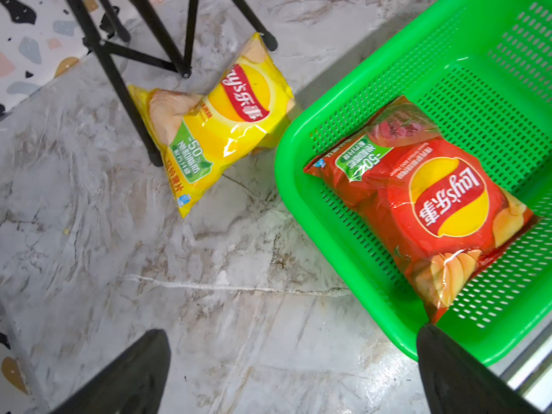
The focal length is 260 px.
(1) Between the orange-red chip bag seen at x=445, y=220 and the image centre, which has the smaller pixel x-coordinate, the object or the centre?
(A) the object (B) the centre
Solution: (B) the centre
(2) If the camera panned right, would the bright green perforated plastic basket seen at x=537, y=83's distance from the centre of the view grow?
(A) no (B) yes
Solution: (A) no
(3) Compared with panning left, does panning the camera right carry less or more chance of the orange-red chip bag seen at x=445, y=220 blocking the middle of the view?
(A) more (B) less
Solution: (A) more
